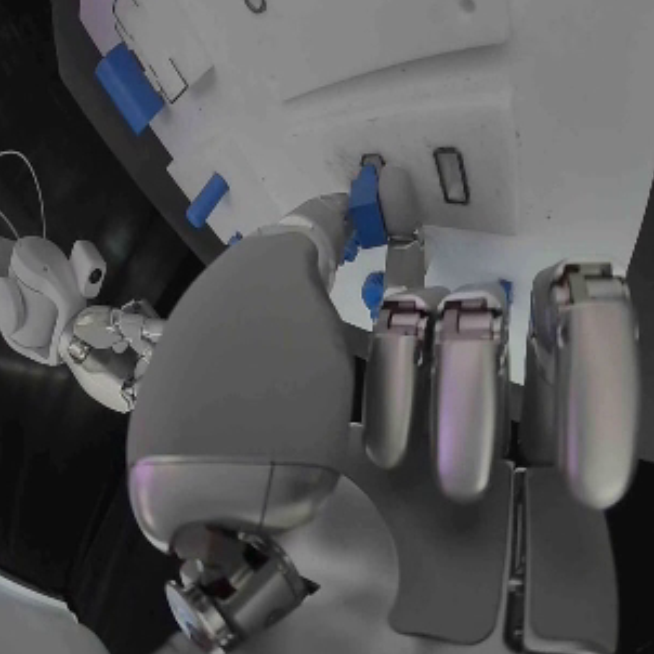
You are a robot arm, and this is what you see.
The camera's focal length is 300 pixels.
State how much farther from the camera the point at x=451, y=265 is than the point at x=358, y=81.
A. 31 millimeters B. 43 millimeters C. 60 millimeters
C
Determine whether the point at x=386, y=72 is located at a distance greater than 140 millimeters from the camera.
A. Yes B. No
B
is the point at x=198, y=148 closer than 100 millimeters to the camera
A. No B. Yes
A
I want the depth gap: how far behind the point at x=289, y=48 is the point at x=159, y=61?
A. 9 millimeters B. 66 millimeters C. 34 millimeters D. 17 millimeters
C
